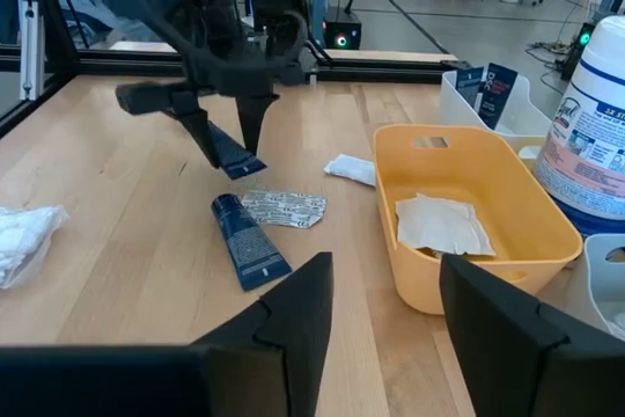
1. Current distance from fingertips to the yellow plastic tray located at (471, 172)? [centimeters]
35.3 centimetres
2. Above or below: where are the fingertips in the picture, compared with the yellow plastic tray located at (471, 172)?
below
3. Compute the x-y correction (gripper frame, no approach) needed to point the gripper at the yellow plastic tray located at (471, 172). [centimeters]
right by 12.2 centimetres, down by 6.1 centimetres
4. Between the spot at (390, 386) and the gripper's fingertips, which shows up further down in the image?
the spot at (390, 386)
